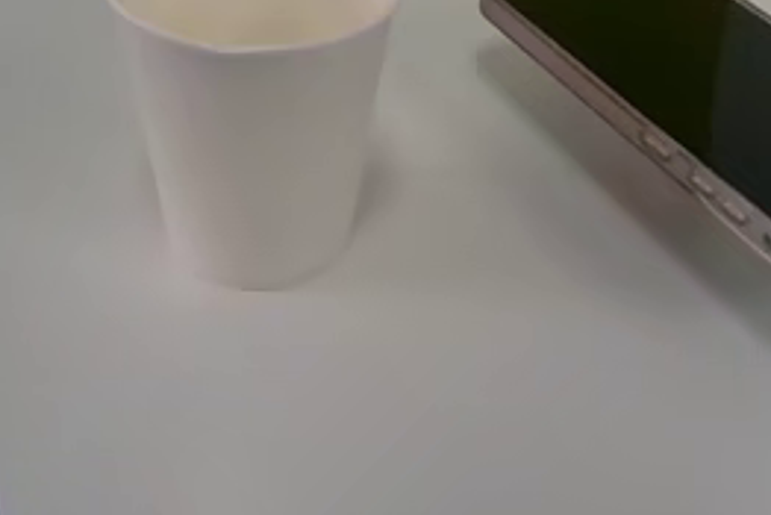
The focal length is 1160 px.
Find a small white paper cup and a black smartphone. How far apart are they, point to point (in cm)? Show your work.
Small white paper cup: pixel (260, 89), depth: about 26.0 cm
Black smartphone: pixel (748, 113), depth: about 33.0 cm
Difference in the image plane: about 12.9 cm
Depth difference = 33.0 - 26.0 = 7.0 cm
Straight-line distance = sqrt(difference in the image plane^2 + depth difference^2) = sqrt(12.9^2 + 7.0^2) = 14.7 cm
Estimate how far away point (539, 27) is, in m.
0.358
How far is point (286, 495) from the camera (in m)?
0.258
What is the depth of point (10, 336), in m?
0.290
